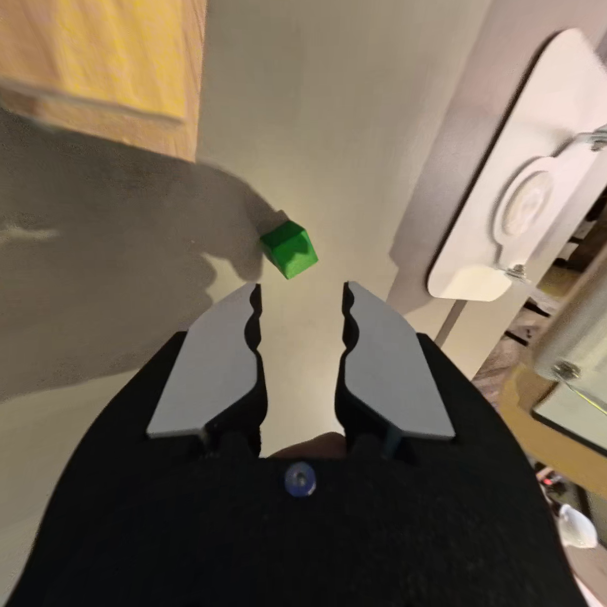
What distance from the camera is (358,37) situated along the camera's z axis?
141 millimetres

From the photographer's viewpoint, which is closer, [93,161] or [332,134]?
[93,161]

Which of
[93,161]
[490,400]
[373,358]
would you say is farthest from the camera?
[490,400]

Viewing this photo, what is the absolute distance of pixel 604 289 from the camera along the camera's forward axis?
5.69 inches

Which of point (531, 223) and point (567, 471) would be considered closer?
point (567, 471)

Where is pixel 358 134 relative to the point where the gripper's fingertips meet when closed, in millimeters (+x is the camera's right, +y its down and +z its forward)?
(37, -101, 24)

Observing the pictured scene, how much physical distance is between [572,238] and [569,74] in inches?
66.83

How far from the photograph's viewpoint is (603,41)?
0.212 metres

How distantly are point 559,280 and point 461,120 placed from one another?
1328 millimetres

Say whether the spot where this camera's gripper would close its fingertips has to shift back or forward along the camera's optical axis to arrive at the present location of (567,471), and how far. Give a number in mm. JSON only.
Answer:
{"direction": "forward", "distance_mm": 39}

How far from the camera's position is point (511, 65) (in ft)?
0.618

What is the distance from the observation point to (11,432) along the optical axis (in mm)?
166

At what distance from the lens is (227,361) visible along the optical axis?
79 mm

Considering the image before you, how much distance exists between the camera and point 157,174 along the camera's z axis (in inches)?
5.26

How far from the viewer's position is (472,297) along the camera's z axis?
1.042 feet

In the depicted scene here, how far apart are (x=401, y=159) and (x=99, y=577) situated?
23.5 centimetres

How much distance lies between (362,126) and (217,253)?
12.5 centimetres

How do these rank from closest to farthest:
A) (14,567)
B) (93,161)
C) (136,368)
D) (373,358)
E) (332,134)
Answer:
(373,358)
(93,161)
(332,134)
(136,368)
(14,567)

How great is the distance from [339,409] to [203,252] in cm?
13.1

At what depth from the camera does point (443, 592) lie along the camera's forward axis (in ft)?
0.122

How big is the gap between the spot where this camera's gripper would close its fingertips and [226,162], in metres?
0.082

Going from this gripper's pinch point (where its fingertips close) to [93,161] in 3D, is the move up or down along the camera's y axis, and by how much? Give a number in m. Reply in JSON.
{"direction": "up", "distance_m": 0.058}

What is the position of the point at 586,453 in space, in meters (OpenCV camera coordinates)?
(0.193, 0.103, 0.174)

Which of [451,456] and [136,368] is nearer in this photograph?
[451,456]

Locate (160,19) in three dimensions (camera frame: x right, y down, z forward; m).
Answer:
(-0.029, -0.058, 0.052)

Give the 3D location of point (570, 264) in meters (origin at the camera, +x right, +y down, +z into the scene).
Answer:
(1.178, -0.171, 1.125)

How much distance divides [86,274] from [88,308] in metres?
0.022
